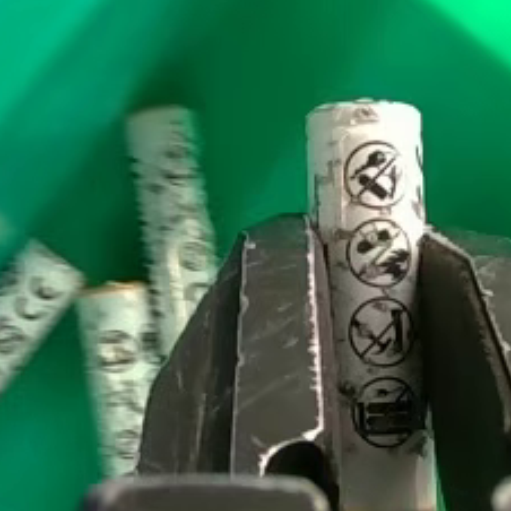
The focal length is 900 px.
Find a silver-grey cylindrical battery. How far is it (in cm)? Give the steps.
Location: (161, 134)
Opposite edges: (144, 233), (208, 223)
Size in pixels = sqrt((208 - 144)^2 + (233 - 223)^2) = 65 px
True size: about 1.2 cm
Depth = focal length * true size / size in pixels = 900 * 1.2 / 65 = 16.6 cm
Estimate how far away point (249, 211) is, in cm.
17.8
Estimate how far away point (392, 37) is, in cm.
18.4
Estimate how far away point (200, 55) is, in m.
0.18
